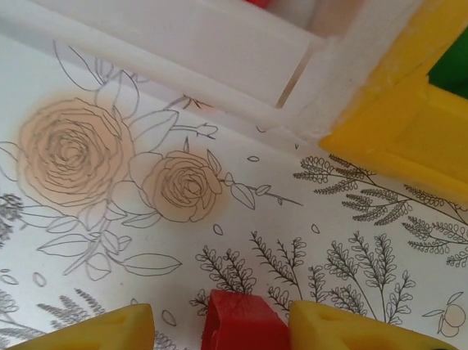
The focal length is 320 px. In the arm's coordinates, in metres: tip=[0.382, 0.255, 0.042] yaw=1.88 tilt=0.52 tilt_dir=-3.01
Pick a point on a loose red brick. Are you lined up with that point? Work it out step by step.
Loose red brick: at (242, 343)
Where the gripper would land: (222, 317)
Offset right in the picture ≈ 0.005 m
Offset up in the picture ≈ -0.006 m
Picture right, in the arm's axes = (cos(yaw), sin(yaw)) = (cos(1.88), sin(1.88)) = (-0.304, 0.953)
Picture up, in the arm's axes = (-sin(yaw), cos(yaw)) = (-0.953, -0.304)
Move = offset right * picture right + offset up * picture up = 0.005 * (-0.304, 0.953) + (-0.006) * (-0.953, -0.304) = (0.004, 0.007) m
New position = tip + move = (0.382, 0.255) + (0.004, 0.007) = (0.386, 0.262) m
Distance to move = sqrt(0.004^2 + 0.007^2) = 0.008 m
Lined up (within 0.02 m)? 0.008 < 0.02, so yes
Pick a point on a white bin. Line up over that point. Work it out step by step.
White bin: at (199, 41)
Where the gripper would land: (222, 317)
Offset right in the picture ≈ -0.006 m
Offset up in the picture ≈ 0.074 m
Picture right, in the arm's axes = (cos(yaw), sin(yaw)) = (cos(1.88), sin(1.88)) = (-0.304, 0.953)
Picture up, in the arm's axes = (-sin(yaw), cos(yaw)) = (-0.953, -0.304)
Move = offset right * picture right + offset up * picture up = -0.006 * (-0.304, 0.953) + 0.074 * (-0.953, -0.304) = (-0.069, -0.028) m
New position = tip + move = (0.382, 0.255) + (-0.069, -0.028) = (0.313, 0.227) m
Distance to move = sqrt((-0.069)^2 + (-0.028)^2) = 0.074 m
Already lined up (within 0.02 m)? 0.074 >= 0.02, so no
